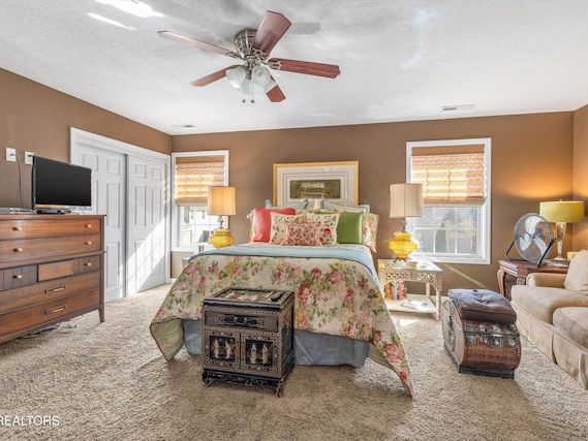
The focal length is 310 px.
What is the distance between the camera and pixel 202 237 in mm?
5169

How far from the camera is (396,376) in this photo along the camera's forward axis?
2.20m

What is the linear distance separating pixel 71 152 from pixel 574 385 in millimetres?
4917

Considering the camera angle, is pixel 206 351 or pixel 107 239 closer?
pixel 206 351

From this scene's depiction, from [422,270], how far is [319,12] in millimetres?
2640

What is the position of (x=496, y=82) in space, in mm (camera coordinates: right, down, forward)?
(1983, -1355, 3046)

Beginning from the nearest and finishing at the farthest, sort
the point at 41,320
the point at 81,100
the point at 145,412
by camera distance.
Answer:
1. the point at 145,412
2. the point at 41,320
3. the point at 81,100

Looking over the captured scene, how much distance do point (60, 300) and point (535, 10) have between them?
13.9 feet

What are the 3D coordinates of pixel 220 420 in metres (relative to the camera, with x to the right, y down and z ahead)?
(-0.40, 1.09, 1.70)

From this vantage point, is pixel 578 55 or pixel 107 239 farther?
pixel 107 239

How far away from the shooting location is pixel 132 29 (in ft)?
7.34

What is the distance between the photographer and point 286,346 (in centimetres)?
209

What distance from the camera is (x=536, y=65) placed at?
2699mm

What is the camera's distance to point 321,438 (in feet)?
5.14

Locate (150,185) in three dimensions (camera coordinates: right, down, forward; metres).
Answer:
(-2.17, -0.53, 4.76)

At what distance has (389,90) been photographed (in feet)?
10.7

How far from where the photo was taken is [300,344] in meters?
2.32

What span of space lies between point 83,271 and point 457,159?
4.55 meters

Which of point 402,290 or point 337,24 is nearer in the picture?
point 337,24

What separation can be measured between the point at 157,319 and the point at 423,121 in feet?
13.1

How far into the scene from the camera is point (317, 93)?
11.1ft

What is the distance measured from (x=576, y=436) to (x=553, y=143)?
3.61m

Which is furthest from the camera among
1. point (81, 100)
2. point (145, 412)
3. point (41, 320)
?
point (81, 100)
